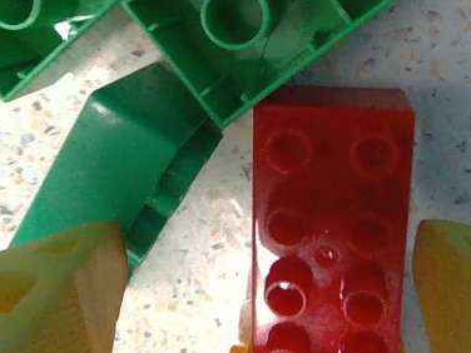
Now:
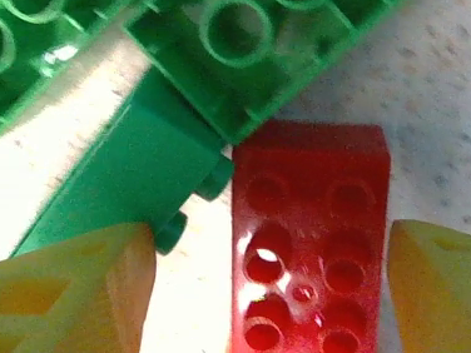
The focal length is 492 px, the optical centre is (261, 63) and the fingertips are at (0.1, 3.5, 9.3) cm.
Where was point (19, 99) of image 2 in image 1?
[41, 60]
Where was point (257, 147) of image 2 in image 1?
[277, 105]
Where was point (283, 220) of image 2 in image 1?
[306, 176]
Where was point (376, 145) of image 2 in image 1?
[400, 104]
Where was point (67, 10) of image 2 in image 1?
out of view
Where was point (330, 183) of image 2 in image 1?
[354, 138]
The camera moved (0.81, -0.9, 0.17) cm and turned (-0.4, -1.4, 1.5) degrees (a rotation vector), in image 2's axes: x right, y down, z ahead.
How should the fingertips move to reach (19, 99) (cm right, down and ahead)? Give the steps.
Match in image 1: (41, 60)
Lens distortion: small
Without the rotation = (41, 60) rotated by (0.4, 1.4, -1.5) degrees = (55, 62)
Shift in y = 62 - 99 = -37 px
Pixels from centre = 62 - 63 = -1 px
Depth = (focal length × move down - pixels from centre × move ahead) / shift = (492 × (-0.9) - (-1) × 0.17) / (-37) = (-442.8 - (-0.17)) / (-37) = -442.63 / (-37) = 12.0 cm
Right of the camera = (x - centre x) × depth / focal length = (19 - 261) × 12.0 / 492 = -5.9 cm
Down from the camera = (y - centre y) × depth / focal length = (99 - 63) × 12.0 / 492 = 0.9 cm
From the fingertips = (right, down, depth) - fingertips = (-5.9, 0.9, 12.0) - (0.1, 3.5, 9.3) = (-6.0, -2.6, 2.7) cm
Between the fingers? no
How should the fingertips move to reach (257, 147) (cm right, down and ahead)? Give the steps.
Match in image 1: (277, 105)
Lens distortion: small
Without the rotation = (277, 105) rotated by (0.4, 1.4, -1.5) degrees = (290, 101)
Shift in y = 101 - 147 = -46 px
Pixels from centre = 101 - 63 = 38 px
Depth = (focal length × move down - pixels from centre × move ahead) / shift = (492 × (-0.9) - 38 × 0.17) / (-46) = (-442.8 - 6.46) / (-46) = -449.26 / (-46) = 9.8 cm
Right of the camera = (x - centre x) × depth / focal length = (257 - 261) × 9.8 / 492 = -0.1 cm
Down from the camera = (y - centre y) × depth / focal length = (147 - 63) × 9.8 / 492 = 1.7 cm
From the fingertips = (right, down, depth) - fingertips = (-0.1, 1.7, 9.8) - (0.1, 3.5, 9.3) = (-0.2, -1.8, 0.5) cm
Between the fingers? maybe
